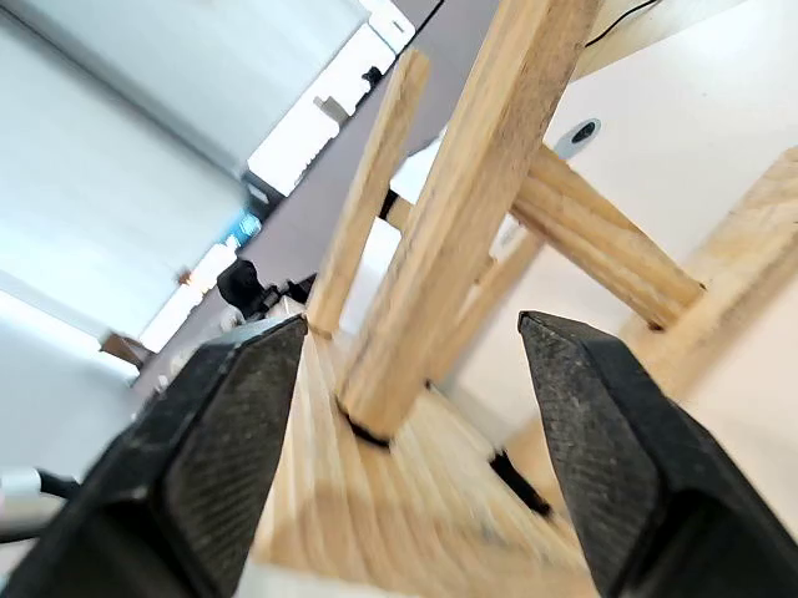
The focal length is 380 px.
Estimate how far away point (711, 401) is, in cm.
16.3
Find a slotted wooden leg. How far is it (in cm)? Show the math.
Pixel: (489, 171)
Edges: (424, 191), (499, 223)
Span in the image = √((499 − 424)² + (223 − 191)²) = 82 px
Actual span ≈ 2.5 cm
Distance from the camera = focal length × actual span ÷ span in the image = 380 × 2.5 ÷ 82 = 11.6 cm
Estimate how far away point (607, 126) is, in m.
0.35
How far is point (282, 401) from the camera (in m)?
0.08
